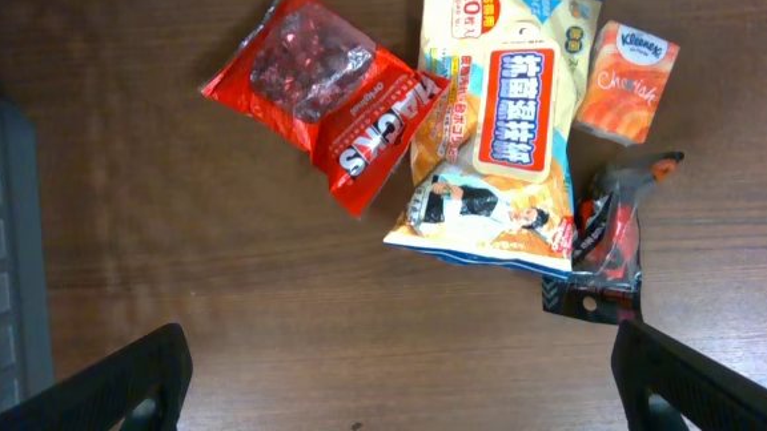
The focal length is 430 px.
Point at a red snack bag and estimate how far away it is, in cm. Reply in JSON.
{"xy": [310, 77], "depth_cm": 30.0}
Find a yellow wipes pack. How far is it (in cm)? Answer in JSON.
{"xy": [511, 12], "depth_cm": 29.5}
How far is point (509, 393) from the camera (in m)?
0.333
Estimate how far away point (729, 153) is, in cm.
32.8
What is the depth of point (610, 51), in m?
0.301
